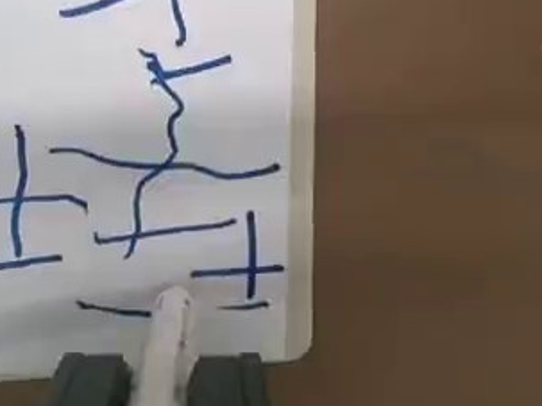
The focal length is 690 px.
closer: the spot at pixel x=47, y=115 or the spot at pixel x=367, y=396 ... the spot at pixel x=47, y=115
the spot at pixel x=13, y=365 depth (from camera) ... 25.8 centimetres
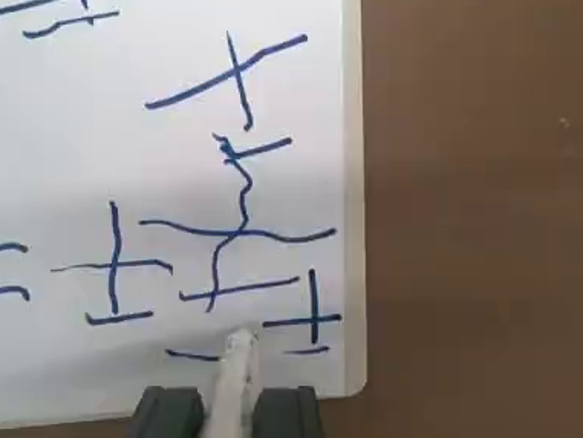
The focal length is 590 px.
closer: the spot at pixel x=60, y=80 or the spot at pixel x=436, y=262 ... the spot at pixel x=60, y=80
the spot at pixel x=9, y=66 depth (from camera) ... 22.7 centimetres
